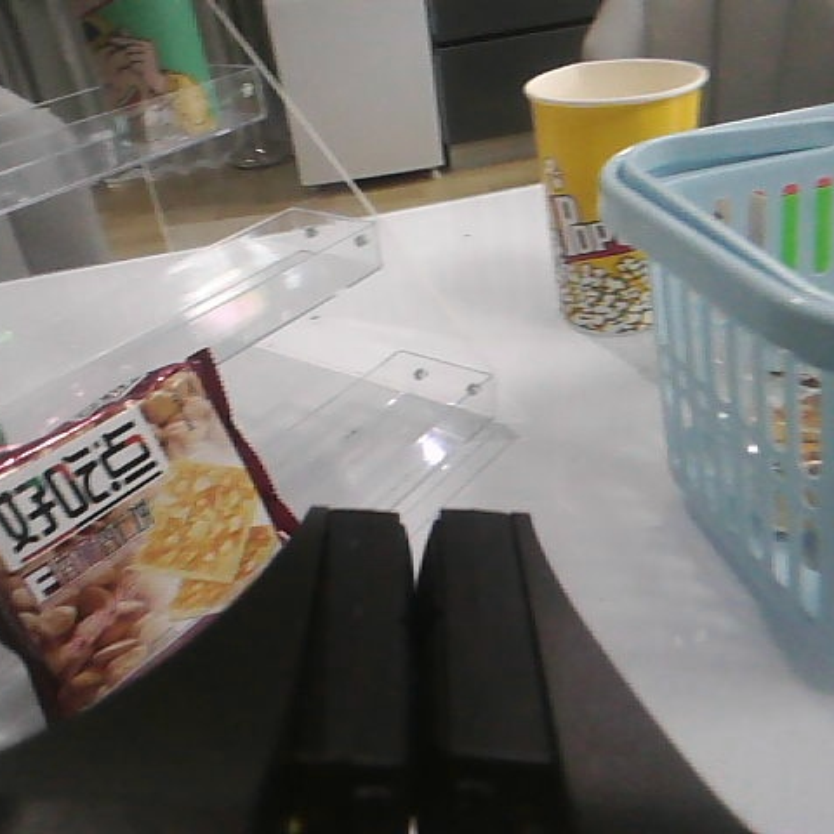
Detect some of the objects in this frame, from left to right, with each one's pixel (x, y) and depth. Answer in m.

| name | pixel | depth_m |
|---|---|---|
| green can | [150, 56] | 0.485 |
| yellow paper cup | [586, 113] | 0.548 |

